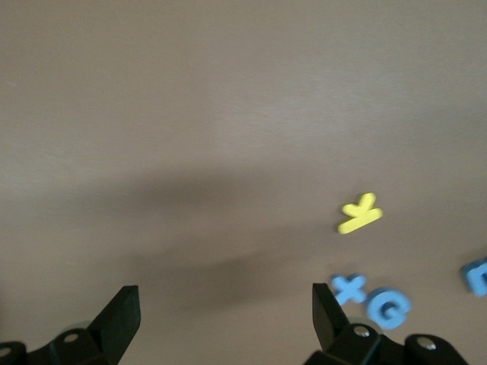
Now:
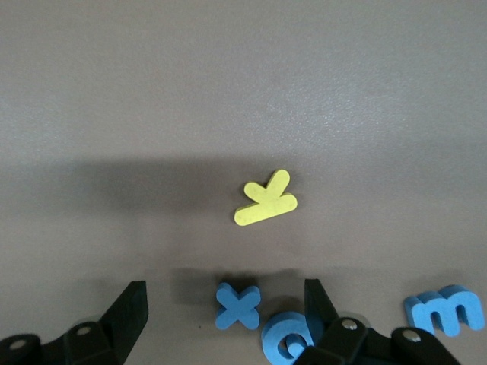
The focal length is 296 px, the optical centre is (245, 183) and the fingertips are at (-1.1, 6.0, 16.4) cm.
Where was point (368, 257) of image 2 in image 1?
[432, 242]
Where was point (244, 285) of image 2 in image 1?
[349, 273]
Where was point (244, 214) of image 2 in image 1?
[345, 225]
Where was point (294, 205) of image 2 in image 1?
[380, 215]
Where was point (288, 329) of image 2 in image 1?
[385, 299]
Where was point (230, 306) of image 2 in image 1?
[342, 288]
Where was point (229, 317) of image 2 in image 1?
[343, 296]
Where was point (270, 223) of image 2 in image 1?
[362, 229]
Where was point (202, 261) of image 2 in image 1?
[318, 261]
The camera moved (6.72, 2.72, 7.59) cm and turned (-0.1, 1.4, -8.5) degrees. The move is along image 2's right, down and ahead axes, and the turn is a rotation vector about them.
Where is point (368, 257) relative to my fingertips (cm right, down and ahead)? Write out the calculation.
Same point in image 1: (432, 242)
Lens distortion: small
Corrected for the turn = (432, 242) rotated by (0.1, -1.4, 8.5) degrees = (411, 267)
Disparity in x = 411 − 368 = 43 px
Pixels from centre = 411 − 245 = 166 px
Depth = (focal length × move right − pixels from centre × move ahead) ÷ disparity = (296 × 6.72 − 166 × 7.59) ÷ 43 = (1989.12 − 1259.94) ÷ 43 = 729.18 ÷ 43 = 17.0 cm
Right of the camera = (x − centre x) × depth ÷ focal length = (368 − 245) × 17.0 ÷ 296 = 7.1 cm
Down from the camera = (y − centre y) × depth ÷ focal length = (257 − 183) × 17.0 ÷ 296 = 4.2 cm
From the fingertips = (right, down, depth) − fingertips = (7.1, 4.2, 17.0) − (-1.1, 6.0, 16.4) = (8.2, -1.8, 0.6) cm
Would the fingertips close on that exact spot? no
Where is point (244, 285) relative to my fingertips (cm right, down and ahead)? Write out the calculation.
Same point in image 1: (349, 273)
Lens distortion: small
Corrected for the turn = (349, 273) rotated by (0.1, -1.4, 8.5) degrees = (327, 285)
Disparity in x = 327 − 244 = 83 px
Pixels from centre = 327 − 245 = 82 px
Depth = (focal length × move right − pixels from centre × move ahead) ÷ disparity = (296 × 6.72 − 82 × 7.59) ÷ 83 = (1989.12 − 622.38) ÷ 83 = 1366.74 ÷ 83 = 16.5 cm
Right of the camera = (x − centre x) × depth ÷ focal length = (244 − 245) × 16.5 ÷ 296 = -0.1 cm
Down from the camera = (y − centre y) × depth ÷ focal length = (285 − 183) × 16.5 ÷ 296 = 5.7 cm
From the fingertips = (right, down, depth) − fingertips = (-0.1, 5.7, 16.5) − (-1.1, 6.0, 16.4) = (1.0, -0.3, 0.1) cm
Would the fingertips close on that exact spot? yes
